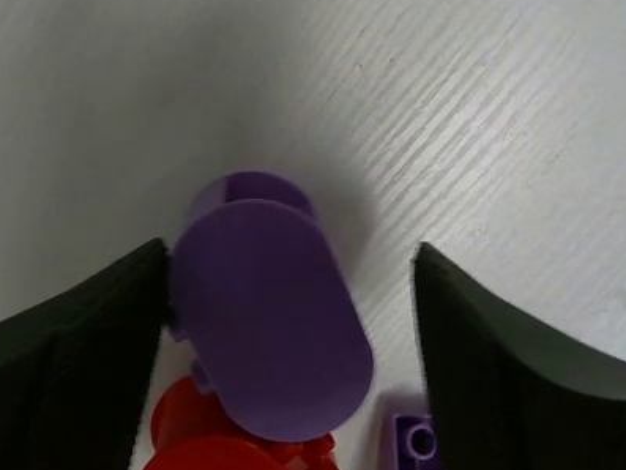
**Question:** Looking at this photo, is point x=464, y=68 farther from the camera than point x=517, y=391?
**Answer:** yes

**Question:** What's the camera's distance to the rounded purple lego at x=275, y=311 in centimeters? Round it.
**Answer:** around 14 centimetres

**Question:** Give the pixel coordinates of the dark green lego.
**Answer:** I can't see the dark green lego here.

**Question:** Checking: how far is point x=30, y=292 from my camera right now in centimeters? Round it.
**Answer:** around 17 centimetres

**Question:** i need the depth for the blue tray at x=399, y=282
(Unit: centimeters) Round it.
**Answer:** This image doesn't seem to have a blue tray in it.

